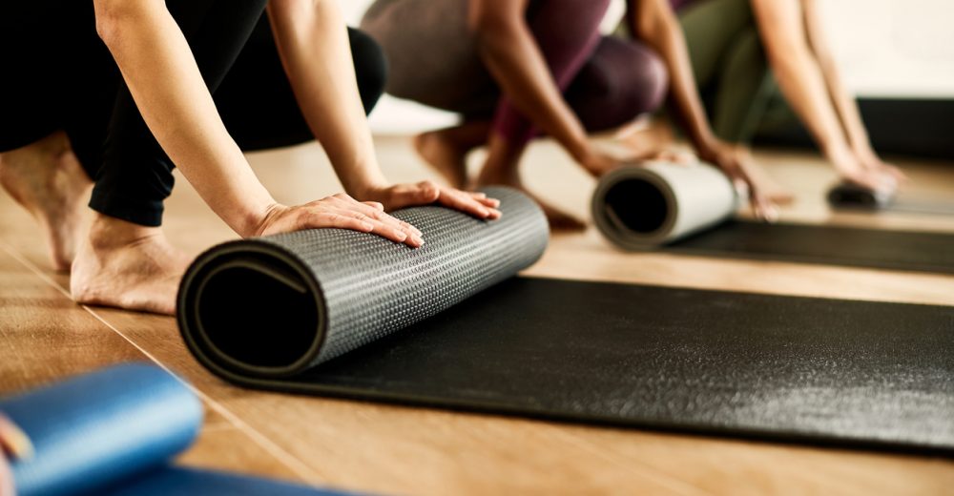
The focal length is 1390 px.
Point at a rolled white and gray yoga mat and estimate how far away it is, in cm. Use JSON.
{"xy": [346, 284], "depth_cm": 161.8}
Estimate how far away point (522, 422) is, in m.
1.53
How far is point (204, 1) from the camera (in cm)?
191.2
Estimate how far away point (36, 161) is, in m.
2.17
